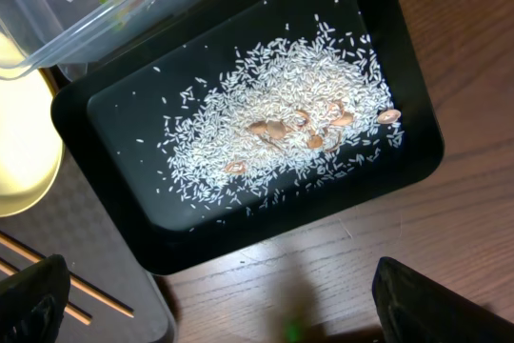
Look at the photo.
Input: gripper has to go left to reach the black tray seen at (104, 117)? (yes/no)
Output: Yes.
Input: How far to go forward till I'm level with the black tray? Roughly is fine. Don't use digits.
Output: Twenty-one centimetres.
